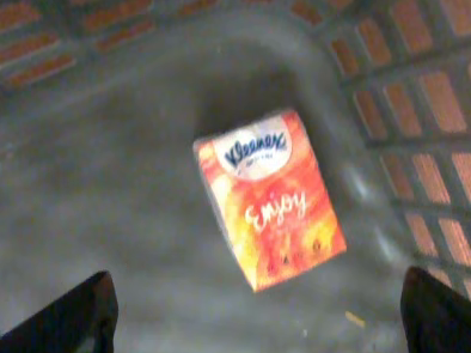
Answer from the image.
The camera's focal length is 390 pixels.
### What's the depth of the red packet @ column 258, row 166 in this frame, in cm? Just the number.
17.6

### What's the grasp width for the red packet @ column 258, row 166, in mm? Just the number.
52

